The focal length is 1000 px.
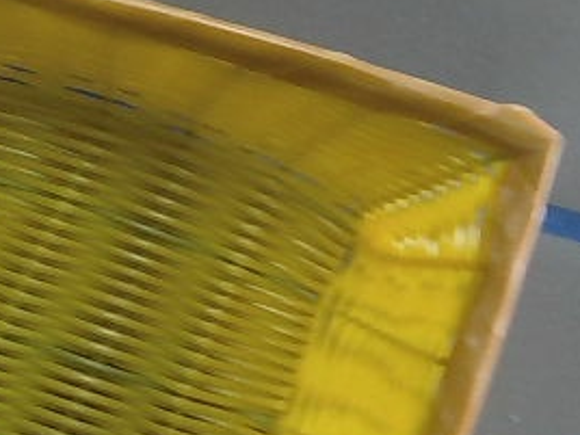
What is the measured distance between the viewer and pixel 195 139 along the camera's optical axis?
33.9cm

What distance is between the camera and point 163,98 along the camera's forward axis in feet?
1.062

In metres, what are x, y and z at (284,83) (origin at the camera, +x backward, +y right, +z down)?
(-0.293, -0.001, -0.039)

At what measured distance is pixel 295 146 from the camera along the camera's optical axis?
32.9 cm

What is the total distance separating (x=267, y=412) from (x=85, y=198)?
3.75 inches

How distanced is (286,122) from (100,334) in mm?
97

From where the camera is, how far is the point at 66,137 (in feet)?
1.096

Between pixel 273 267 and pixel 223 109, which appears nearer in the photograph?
pixel 223 109

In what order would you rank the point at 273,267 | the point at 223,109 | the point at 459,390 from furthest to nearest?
the point at 273,267 → the point at 223,109 → the point at 459,390

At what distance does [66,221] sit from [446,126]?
0.427 feet

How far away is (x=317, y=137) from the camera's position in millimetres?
319

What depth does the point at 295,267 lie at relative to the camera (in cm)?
34.8

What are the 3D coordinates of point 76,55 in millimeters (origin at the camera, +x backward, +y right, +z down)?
(-305, -66, -51)

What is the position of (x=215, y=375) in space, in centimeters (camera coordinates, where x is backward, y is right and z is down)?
(-34.6, -2.6, 5.3)

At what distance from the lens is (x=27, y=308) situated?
33.6 centimetres

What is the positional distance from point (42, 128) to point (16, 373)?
8.3cm

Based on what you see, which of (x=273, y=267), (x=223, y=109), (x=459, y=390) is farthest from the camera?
(x=273, y=267)

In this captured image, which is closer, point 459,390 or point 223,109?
point 459,390

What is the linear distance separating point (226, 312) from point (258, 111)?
0.073m

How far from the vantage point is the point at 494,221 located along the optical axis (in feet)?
0.985

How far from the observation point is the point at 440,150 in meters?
0.307

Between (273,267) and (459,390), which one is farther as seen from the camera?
(273,267)

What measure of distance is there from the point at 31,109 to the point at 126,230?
2.08 inches
